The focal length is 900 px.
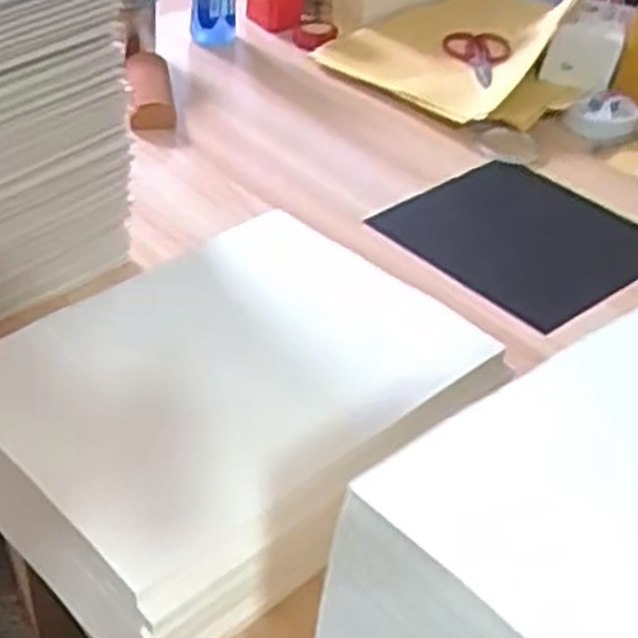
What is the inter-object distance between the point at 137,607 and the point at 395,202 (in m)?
0.687

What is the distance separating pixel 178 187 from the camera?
43.37 inches

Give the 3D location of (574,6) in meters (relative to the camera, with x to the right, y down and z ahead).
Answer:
(0.327, -0.406, 1.332)

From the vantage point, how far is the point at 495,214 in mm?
1172

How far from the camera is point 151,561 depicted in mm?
549

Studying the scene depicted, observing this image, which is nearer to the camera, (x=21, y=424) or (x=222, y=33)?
(x=21, y=424)

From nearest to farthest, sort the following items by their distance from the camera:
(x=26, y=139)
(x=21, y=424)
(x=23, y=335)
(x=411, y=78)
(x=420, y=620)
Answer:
(x=420, y=620) → (x=21, y=424) → (x=23, y=335) → (x=26, y=139) → (x=411, y=78)

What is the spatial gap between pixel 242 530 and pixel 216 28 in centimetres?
96.5

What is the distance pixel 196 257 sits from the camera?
2.589ft

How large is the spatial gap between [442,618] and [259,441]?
0.341 meters

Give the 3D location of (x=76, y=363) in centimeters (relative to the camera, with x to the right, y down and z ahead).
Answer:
(-18.6, 3.4, 67.7)

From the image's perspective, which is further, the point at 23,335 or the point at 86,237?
the point at 86,237

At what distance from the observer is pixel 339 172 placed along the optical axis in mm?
1169

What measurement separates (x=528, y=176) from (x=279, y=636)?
730mm

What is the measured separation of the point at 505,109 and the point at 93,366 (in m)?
0.746

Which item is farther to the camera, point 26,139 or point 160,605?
point 26,139

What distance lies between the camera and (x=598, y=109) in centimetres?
128.2

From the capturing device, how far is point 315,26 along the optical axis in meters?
1.416

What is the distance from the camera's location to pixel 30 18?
754 millimetres

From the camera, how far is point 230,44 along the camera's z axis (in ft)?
4.608

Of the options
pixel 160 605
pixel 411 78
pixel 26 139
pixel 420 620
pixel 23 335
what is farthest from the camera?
pixel 411 78

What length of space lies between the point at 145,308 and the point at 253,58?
0.736m

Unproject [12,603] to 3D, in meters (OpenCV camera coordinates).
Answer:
(-0.536, 0.499, 1.483)
